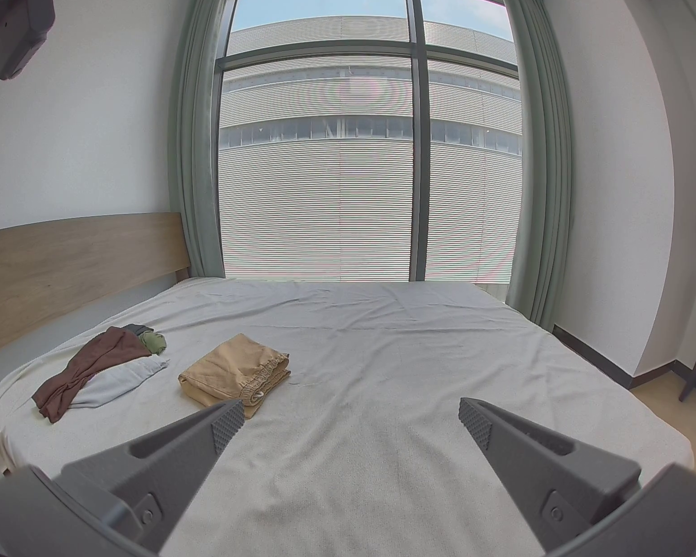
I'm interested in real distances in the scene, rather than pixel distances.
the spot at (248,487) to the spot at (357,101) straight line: 1.88 meters
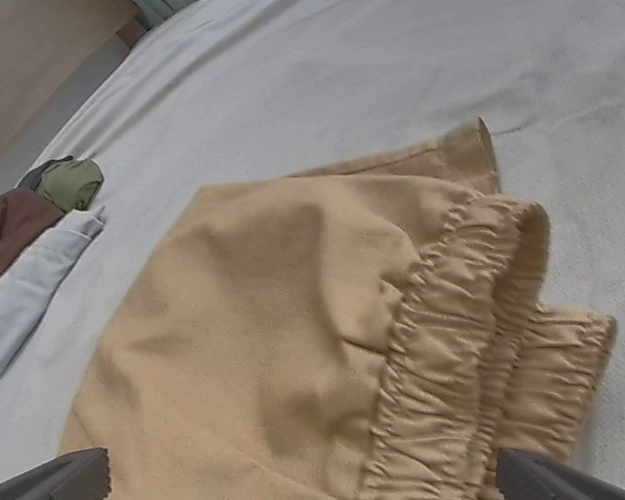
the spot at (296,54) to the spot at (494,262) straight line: 0.38 meters
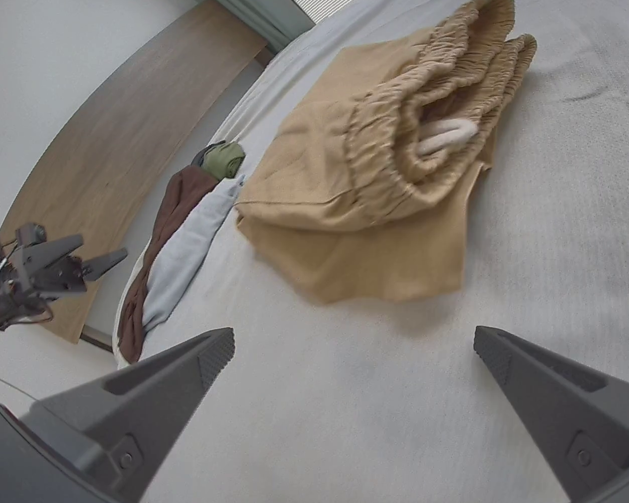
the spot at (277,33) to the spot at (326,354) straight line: 1.38 meters
